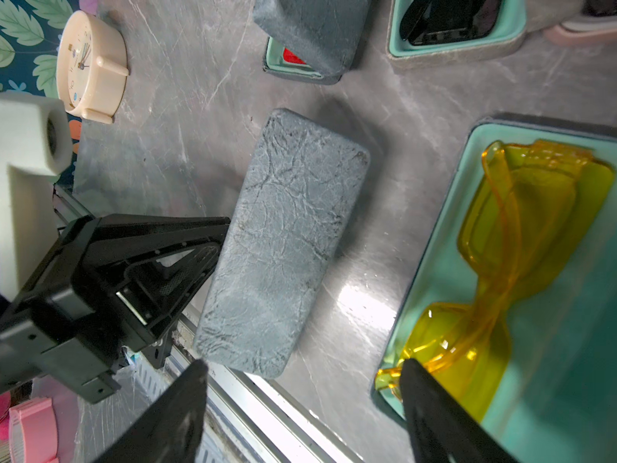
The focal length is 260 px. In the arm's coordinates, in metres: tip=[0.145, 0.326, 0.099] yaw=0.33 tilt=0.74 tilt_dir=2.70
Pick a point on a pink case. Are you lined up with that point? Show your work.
Pink case: at (564, 37)
Going straight down, the gripper lands at: (370, 312)
Error right in the picture ≈ 0.093 m
Error up in the picture ≈ 0.133 m
Picture right, in the arm's axes = (cos(yaw), sin(yaw)) = (cos(0.33), sin(0.33)) = (0.946, 0.324)
Picture up, in the arm's axes = (-sin(yaw), cos(yaw)) = (-0.324, 0.946)
Move = error right × picture right + error up × picture up = 0.093 × (0.946, 0.324) + 0.133 × (-0.324, 0.946) = (0.045, 0.156) m
New position = tip + move = (0.145, 0.326) + (0.045, 0.156) = (0.190, 0.482) m
Distance to move = √(0.045² + 0.156²) = 0.162 m
Lined up (within 0.02 m)? 0.162 ≥ 0.02, so no
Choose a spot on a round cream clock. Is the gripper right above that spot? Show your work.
Round cream clock: at (91, 60)
Going straight down, the gripper lands at: (370, 312)
Error right in the picture ≈ -0.326 m
Error up in the picture ≈ 0.246 m
Picture right, in the arm's axes = (cos(yaw), sin(yaw)) = (cos(0.33), sin(0.33)) = (0.946, 0.324)
Picture up, in the arm's axes = (-sin(yaw), cos(yaw)) = (-0.324, 0.946)
Move = error right × picture right + error up × picture up = -0.326 × (0.946, 0.324) + 0.246 × (-0.324, 0.946) = (-0.388, 0.127) m
New position = tip + move = (0.145, 0.326) + (-0.388, 0.127) = (-0.243, 0.453) m
Distance to move = √((-0.388)² + 0.127²) = 0.408 m
Lined up (within 0.02 m)? 0.408 ≥ 0.02, so no
